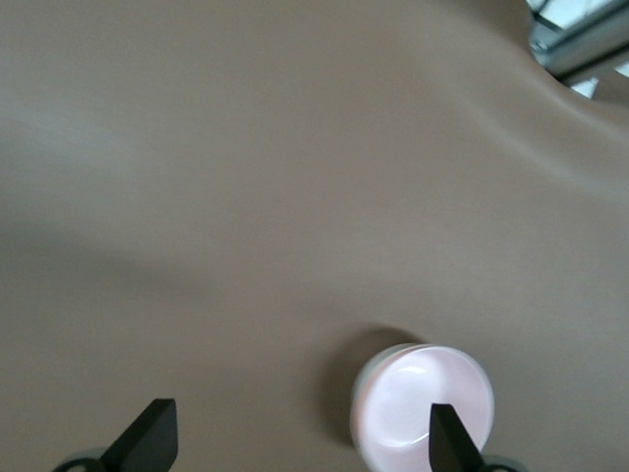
(1) Check whether the end effector's approach axis comes within 40 mm of the small white plastic bowl at column 407, row 379.
Solution: nope
(2) Robot self-check: advance 300 mm in gripper direction; still short of the small white plastic bowl at column 407, row 379?
Solution: nope
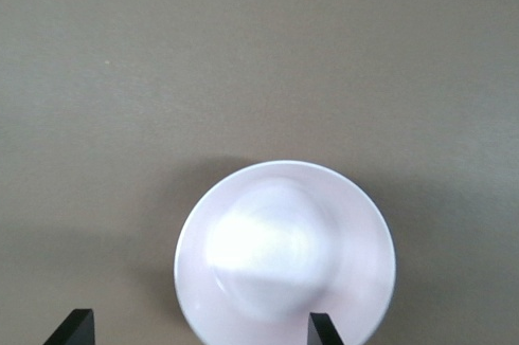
(3) Check whether the end effector's approach axis comes within 23 mm of the white bowl at column 285, row 241.
Solution: nope
